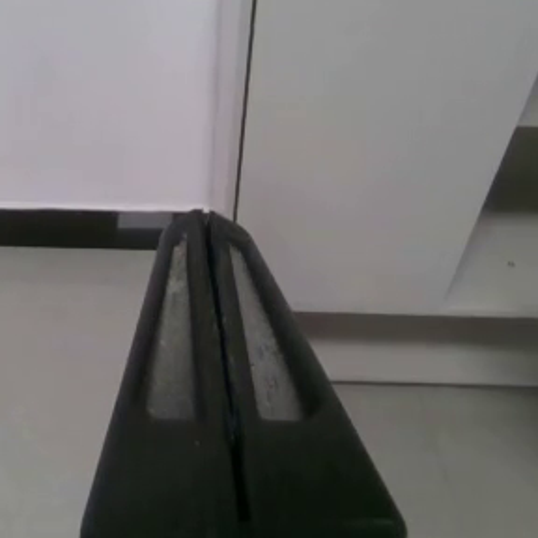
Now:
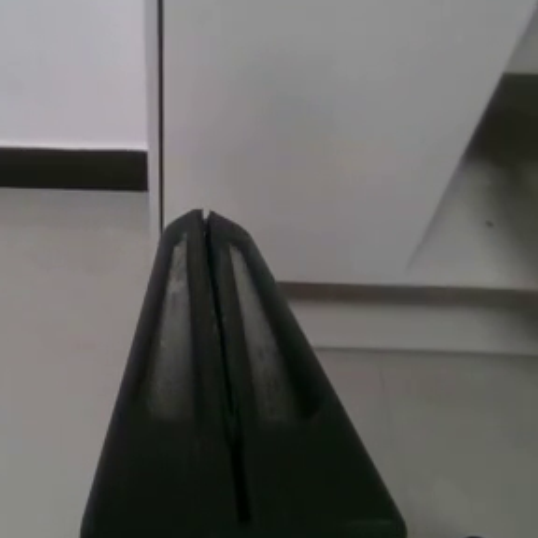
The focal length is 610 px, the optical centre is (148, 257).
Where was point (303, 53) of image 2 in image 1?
[360, 104]
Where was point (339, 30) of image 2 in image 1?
[389, 86]
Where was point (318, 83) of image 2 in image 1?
[371, 129]
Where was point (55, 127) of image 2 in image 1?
[117, 190]
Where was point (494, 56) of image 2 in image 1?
[512, 106]
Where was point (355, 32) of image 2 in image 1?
[402, 88]
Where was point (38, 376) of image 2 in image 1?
[107, 409]
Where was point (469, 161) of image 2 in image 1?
[488, 212]
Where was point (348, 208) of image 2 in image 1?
[394, 240]
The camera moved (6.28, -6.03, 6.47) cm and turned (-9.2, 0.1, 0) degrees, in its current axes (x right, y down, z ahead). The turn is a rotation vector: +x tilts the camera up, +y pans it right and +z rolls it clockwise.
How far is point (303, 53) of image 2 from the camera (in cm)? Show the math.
Match in image 1: (360, 104)
Lens distortion: small
Corrected for the turn = (360, 104) rotated by (9.2, -0.1, 0) degrees = (371, -5)
Disparity in x = 371 - 303 = 68 px
Pixels from centre = 371 - 148 = 223 px
Depth = (focal length × move right - pixels from centre × move ahead) / disparity = (610 × 6.28 - 223 × 6.47) / 68 = (3830.8 - 1442.81) / 68 = 2387.99 / 68 = 35.1 cm
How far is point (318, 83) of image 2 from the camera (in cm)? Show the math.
Match in image 1: (371, 129)
Lens distortion: small
Corrected for the turn = (371, 129) rotated by (9.2, -0.1, 0) degrees = (381, 22)
Disparity in x = 381 - 318 = 63 px
Pixels from centre = 381 - 148 = 233 px
Depth = (focal length × move right - pixels from centre × move ahead) / disparity = (610 × 6.28 - 233 × 6.47) / 63 = (3830.8 - 1507.51) / 63 = 2323.29 / 63 = 36.9 cm
